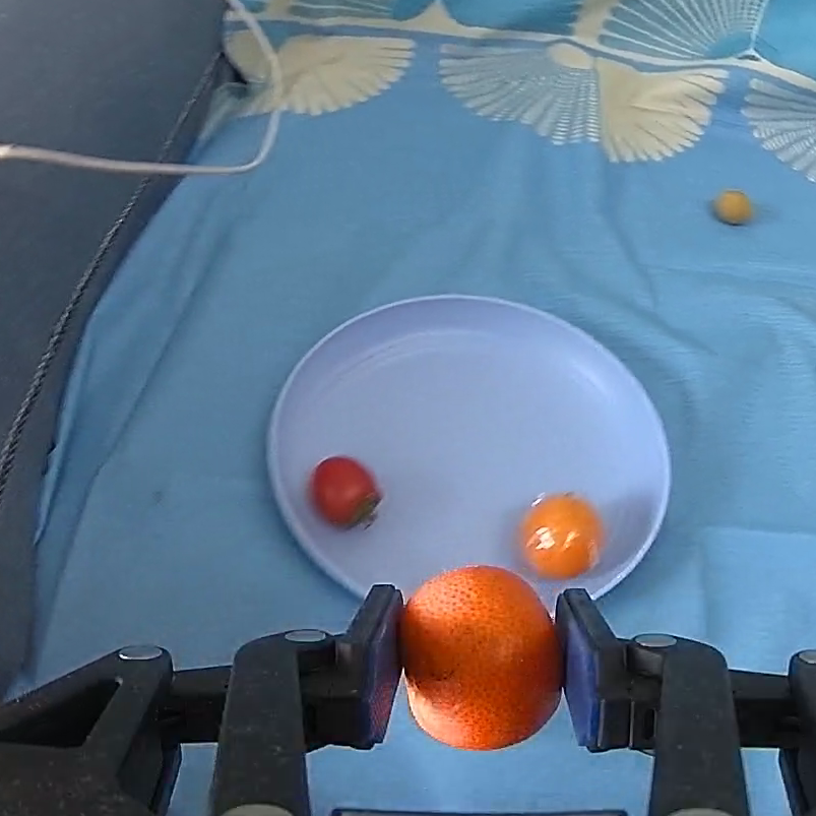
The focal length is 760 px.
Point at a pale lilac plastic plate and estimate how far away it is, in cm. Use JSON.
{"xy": [404, 374], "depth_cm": 40.3}
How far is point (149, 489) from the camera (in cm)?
34.6
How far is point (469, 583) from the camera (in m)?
0.135
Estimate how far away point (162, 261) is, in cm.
44.0
